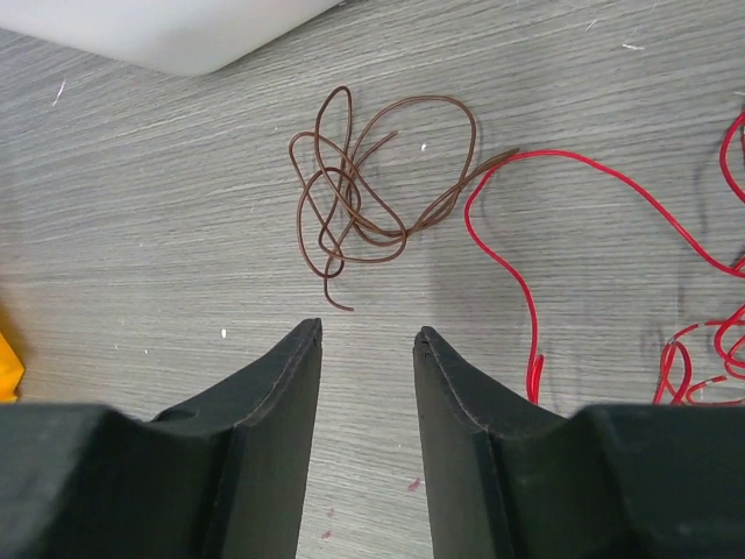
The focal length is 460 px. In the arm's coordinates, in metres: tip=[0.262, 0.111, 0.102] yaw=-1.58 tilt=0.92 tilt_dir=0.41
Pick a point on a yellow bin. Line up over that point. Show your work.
Yellow bin: at (12, 367)
Spot straight below the gripper: (450, 307)
Offset right in the image ≈ -0.384 m
Offset up in the image ≈ -0.076 m
Image right, in the arm's axes = (cos(yaw), sin(yaw)) = (cos(-1.58), sin(-1.58)) = (-0.009, -1.000)
Image up, in the arm's axes = (-sin(yaw), cos(yaw)) = (1.000, -0.009)
Move = offset right × image right + offset up × image up = -0.384 × (-0.009, -1.000) + (-0.076) × (1.000, -0.009) = (-0.073, 0.385) m
Goal = tip + move = (0.262, 0.111) + (-0.073, 0.385) = (0.189, 0.496) m
Length of the move = √((-0.073)² + 0.385²) = 0.392 m
Lined up before the move (within 0.02 m)? 0.392 ≥ 0.02, so no
